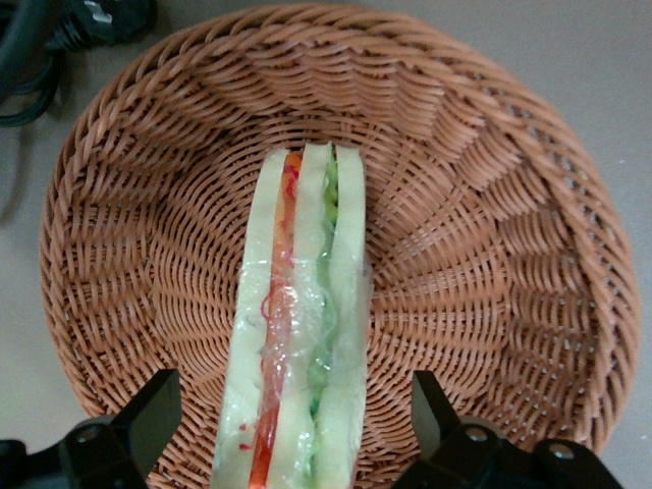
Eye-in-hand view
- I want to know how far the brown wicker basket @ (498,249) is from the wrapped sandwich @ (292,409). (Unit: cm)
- 13.0 cm
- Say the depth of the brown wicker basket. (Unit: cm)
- 19.9 cm
